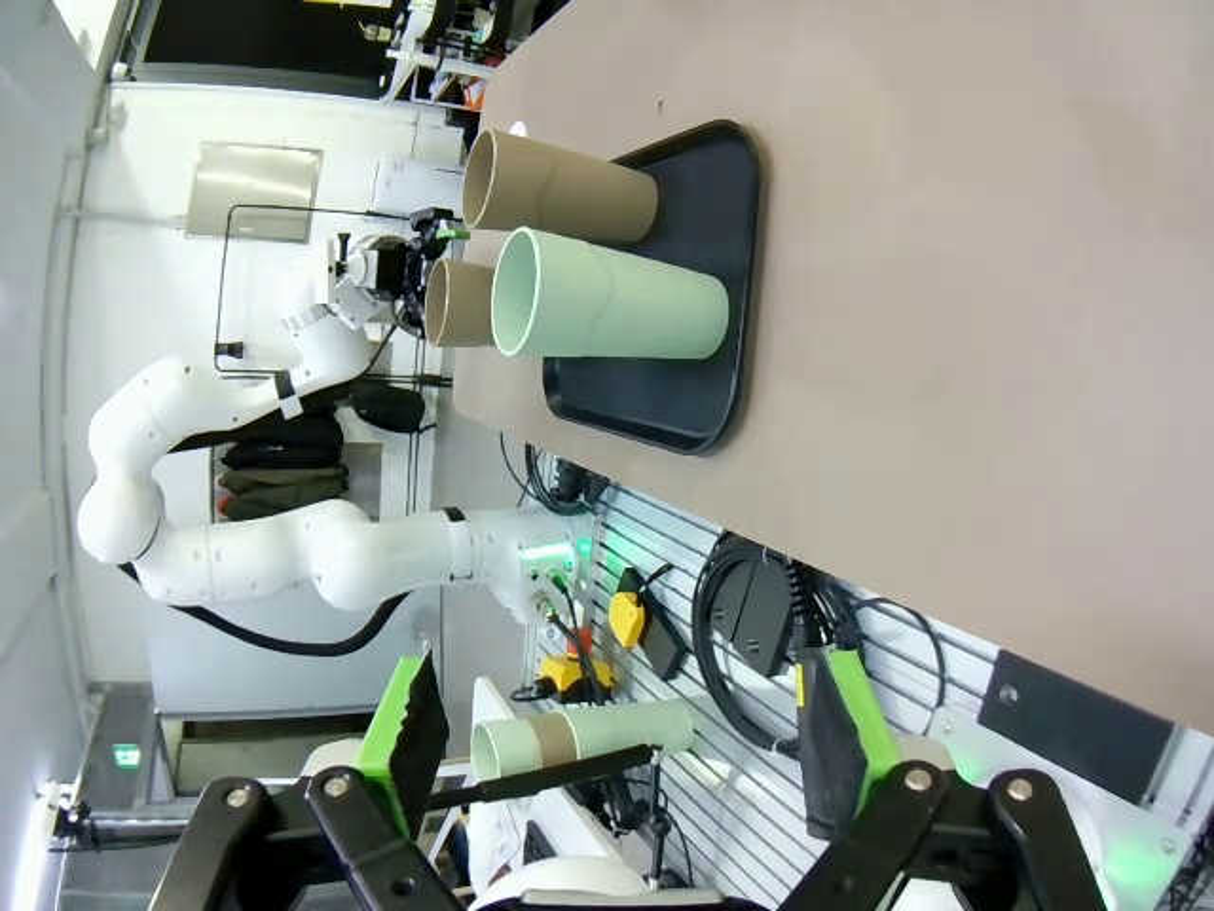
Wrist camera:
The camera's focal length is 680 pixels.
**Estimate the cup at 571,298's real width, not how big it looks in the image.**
0.072 m

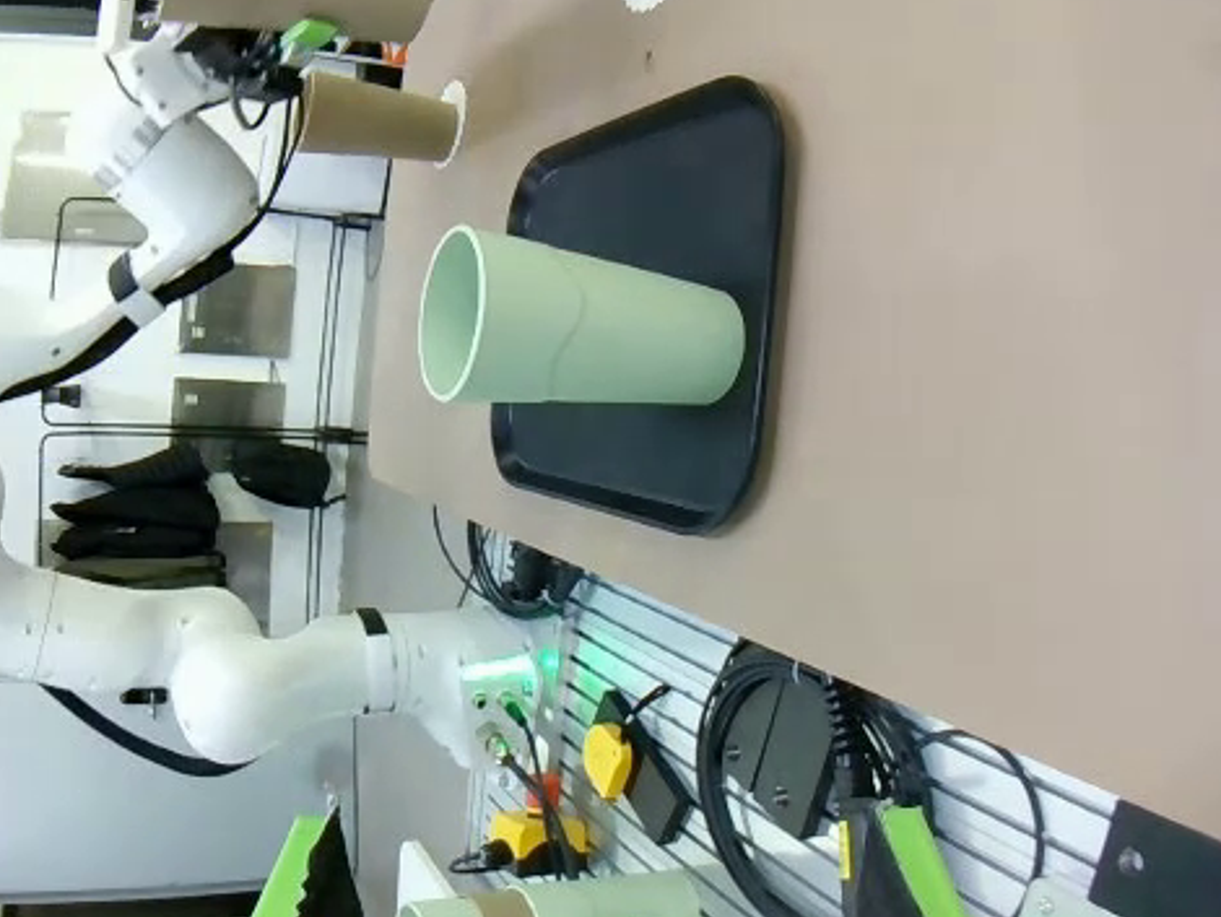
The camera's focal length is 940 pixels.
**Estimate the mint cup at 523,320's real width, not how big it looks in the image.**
0.074 m

